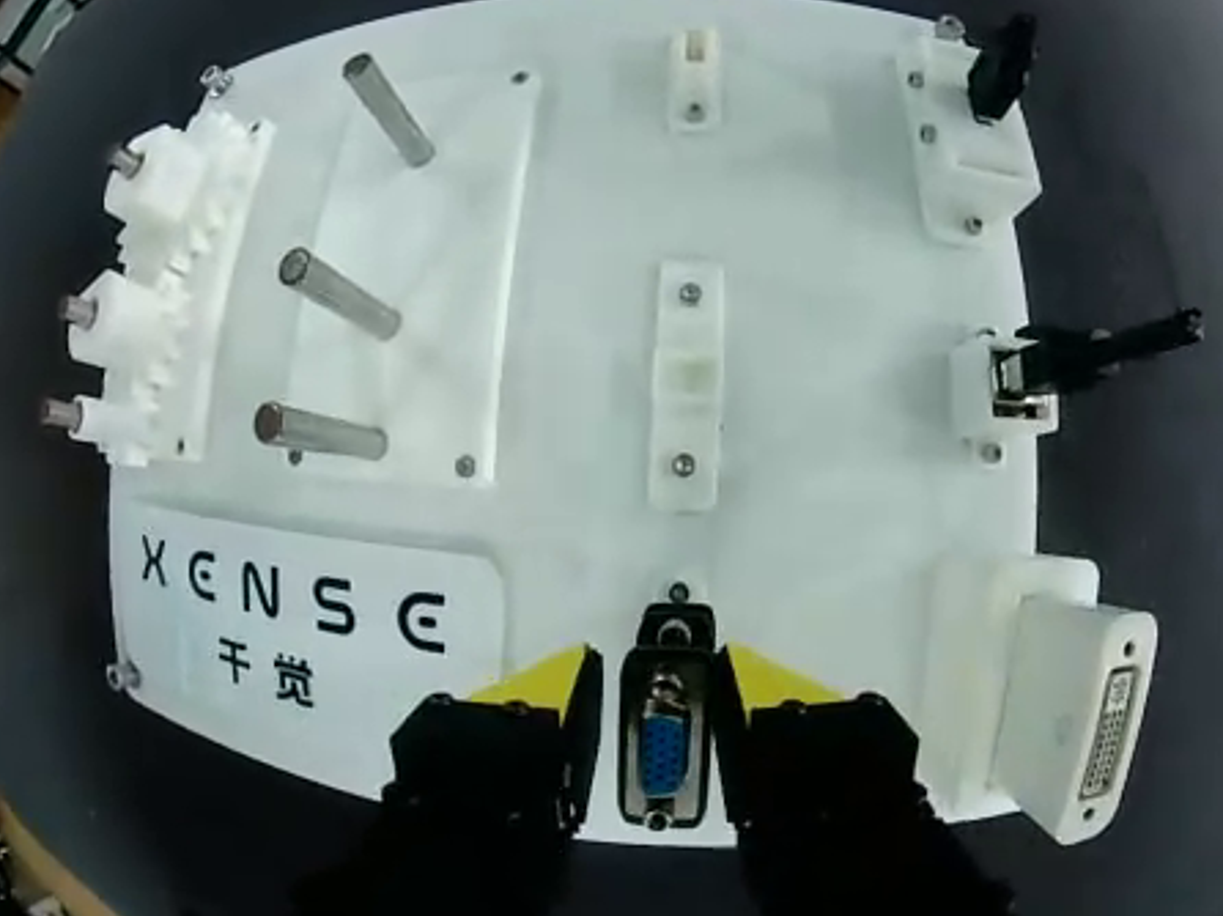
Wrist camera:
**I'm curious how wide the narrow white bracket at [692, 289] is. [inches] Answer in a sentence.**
The breadth of the narrow white bracket at [692, 289] is about 0.6 inches.

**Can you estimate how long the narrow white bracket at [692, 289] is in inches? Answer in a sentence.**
Along its longest axis, the narrow white bracket at [692, 289] measures 2.3 inches.

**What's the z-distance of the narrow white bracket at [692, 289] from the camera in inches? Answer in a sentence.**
The distance between the lens and the narrow white bracket at [692, 289] is 5.3 inches.

